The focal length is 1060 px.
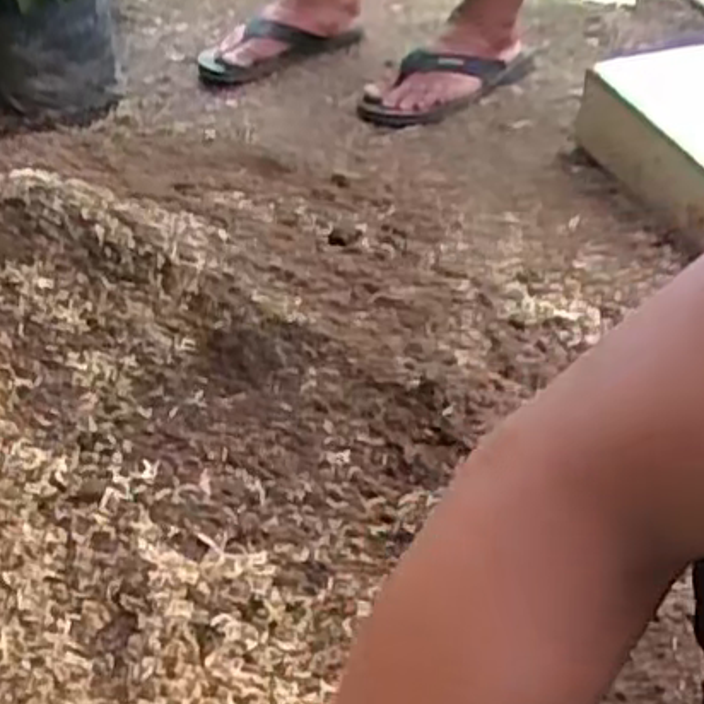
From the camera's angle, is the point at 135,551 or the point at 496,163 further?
the point at 496,163

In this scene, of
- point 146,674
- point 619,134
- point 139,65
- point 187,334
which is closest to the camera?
point 146,674

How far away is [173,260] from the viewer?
2.303 feet

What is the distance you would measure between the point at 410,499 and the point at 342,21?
115.4 centimetres

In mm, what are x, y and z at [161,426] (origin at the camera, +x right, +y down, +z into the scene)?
(-121, 47, 658)

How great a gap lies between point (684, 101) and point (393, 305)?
2.532 feet

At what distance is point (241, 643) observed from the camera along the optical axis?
2.040 ft

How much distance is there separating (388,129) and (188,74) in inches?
13.19

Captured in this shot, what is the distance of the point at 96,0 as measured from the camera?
1.391m

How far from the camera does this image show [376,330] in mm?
796

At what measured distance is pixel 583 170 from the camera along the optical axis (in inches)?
50.49

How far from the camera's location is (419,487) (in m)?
0.713

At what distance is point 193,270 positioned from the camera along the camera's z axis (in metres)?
0.706

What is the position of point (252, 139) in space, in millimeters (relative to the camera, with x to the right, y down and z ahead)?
(-129, -272, 1346)

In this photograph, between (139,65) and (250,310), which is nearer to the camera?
(250,310)

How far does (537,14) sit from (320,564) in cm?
131.4

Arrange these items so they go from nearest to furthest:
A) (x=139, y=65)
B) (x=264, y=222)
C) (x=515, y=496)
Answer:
(x=515, y=496) → (x=264, y=222) → (x=139, y=65)

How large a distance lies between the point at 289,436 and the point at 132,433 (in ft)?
0.356

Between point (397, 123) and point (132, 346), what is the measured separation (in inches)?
31.37

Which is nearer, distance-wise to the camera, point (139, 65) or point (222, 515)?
point (222, 515)

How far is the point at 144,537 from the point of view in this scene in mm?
627

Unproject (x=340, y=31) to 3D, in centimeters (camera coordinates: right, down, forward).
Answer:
(-1.9, -50.9, 168.7)

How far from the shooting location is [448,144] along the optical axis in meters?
1.352
